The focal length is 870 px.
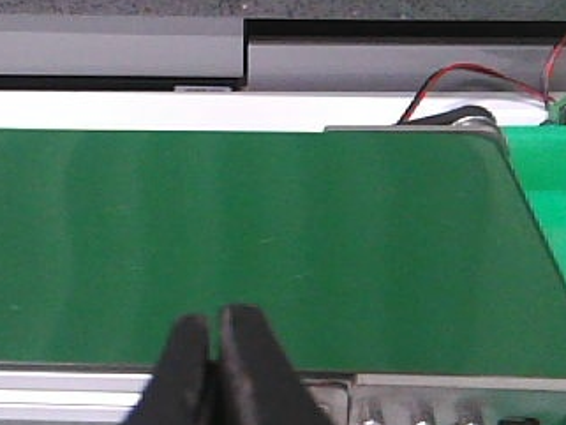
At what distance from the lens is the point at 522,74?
57.9 centimetres

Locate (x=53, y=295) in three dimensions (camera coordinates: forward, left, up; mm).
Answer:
(290, 77, -28)

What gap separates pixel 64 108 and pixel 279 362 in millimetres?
480

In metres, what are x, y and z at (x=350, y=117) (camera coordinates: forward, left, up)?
(0.549, -0.042, 0.060)

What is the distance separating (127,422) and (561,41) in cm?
52.8

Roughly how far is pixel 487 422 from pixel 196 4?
1.135ft

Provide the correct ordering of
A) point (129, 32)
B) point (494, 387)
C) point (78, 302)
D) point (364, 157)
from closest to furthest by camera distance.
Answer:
point (494, 387)
point (78, 302)
point (364, 157)
point (129, 32)

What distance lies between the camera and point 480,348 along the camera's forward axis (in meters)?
0.275

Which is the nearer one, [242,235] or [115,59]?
[242,235]

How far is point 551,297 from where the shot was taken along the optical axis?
0.298m

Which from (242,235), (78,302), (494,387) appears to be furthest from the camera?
(242,235)

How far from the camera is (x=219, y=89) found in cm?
58.5

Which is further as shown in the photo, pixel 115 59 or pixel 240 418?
pixel 115 59

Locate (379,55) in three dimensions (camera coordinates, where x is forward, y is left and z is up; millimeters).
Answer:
(573, -64, 104)

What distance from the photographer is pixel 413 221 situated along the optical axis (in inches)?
13.09

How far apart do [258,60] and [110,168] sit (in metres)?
0.240

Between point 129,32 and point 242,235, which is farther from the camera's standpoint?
point 129,32

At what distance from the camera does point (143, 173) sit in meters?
0.357

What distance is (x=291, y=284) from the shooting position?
29.9 cm

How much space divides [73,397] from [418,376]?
10.3 cm

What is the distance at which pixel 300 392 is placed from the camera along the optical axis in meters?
0.092

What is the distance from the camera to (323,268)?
306 millimetres

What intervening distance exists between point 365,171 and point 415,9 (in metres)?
0.209
